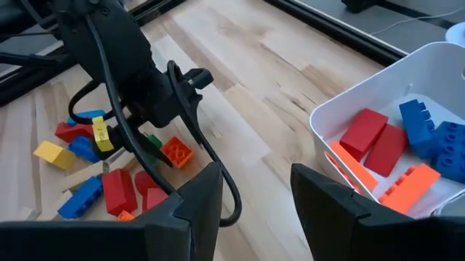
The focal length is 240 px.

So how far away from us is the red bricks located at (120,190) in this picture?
about 32.9 cm

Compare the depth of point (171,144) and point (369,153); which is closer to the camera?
point (369,153)

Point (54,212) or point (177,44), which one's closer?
point (54,212)

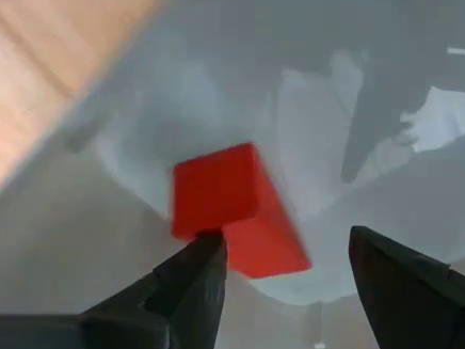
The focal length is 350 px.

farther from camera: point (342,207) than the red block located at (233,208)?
yes

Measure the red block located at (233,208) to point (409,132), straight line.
about 5.9 cm

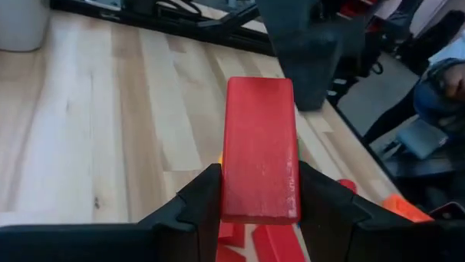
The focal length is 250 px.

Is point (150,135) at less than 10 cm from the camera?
no

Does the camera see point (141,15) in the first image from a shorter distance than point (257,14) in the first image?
no

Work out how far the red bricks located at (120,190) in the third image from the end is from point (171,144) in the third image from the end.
about 9.5 cm

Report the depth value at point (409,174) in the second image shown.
about 11.3 cm

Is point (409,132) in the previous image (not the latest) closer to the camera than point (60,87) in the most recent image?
yes

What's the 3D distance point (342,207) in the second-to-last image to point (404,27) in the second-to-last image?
about 6.3 cm

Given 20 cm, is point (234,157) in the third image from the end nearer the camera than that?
no

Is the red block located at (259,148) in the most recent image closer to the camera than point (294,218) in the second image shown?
yes

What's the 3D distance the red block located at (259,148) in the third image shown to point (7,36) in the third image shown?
about 32.1 cm

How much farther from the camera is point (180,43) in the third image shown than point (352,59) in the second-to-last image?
34.7 cm

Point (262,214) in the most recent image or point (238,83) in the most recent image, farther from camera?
point (238,83) in the most recent image

